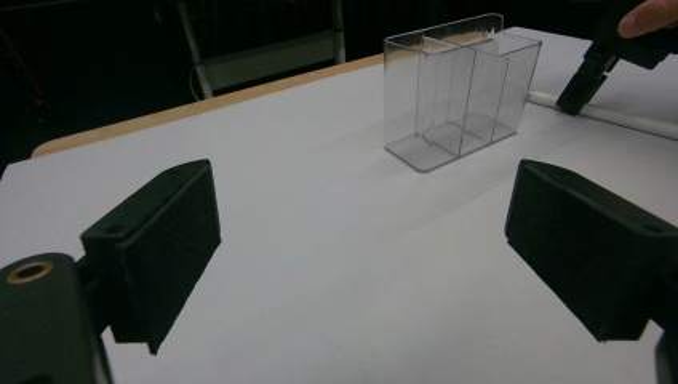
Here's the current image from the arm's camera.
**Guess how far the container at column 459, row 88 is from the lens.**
10.7 inches.

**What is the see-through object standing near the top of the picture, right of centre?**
It is a clear organizer with dividers inside.

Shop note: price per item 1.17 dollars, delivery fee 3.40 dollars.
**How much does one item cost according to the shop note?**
One item costs 1.17 dollars.

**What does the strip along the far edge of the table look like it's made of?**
It looks like it is made of wood.

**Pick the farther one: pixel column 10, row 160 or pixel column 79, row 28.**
Pixel column 79, row 28.

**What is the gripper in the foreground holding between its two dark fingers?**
Nothing, it's empty.

